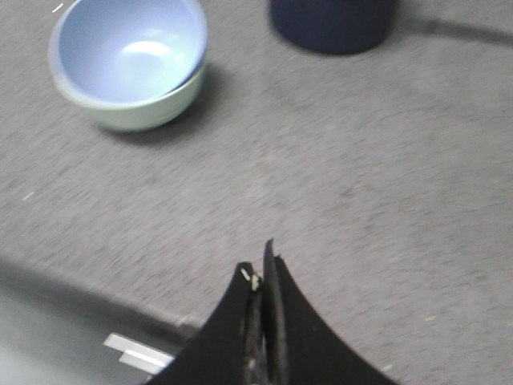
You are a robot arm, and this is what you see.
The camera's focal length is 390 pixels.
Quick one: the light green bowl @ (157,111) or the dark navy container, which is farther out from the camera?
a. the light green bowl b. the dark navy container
b.
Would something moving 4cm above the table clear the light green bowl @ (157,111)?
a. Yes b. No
b.
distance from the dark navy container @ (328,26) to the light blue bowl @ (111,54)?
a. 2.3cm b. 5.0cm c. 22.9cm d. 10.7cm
c.
